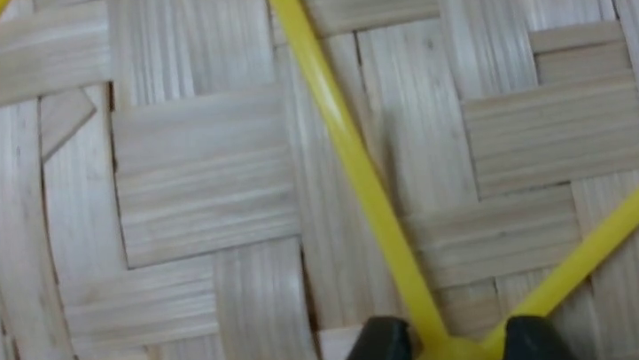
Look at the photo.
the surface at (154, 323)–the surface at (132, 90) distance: 0.034m.
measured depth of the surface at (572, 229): 0.112m.
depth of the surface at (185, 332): 0.118m.
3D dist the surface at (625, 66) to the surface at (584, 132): 0.012m.
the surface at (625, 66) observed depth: 0.113m.
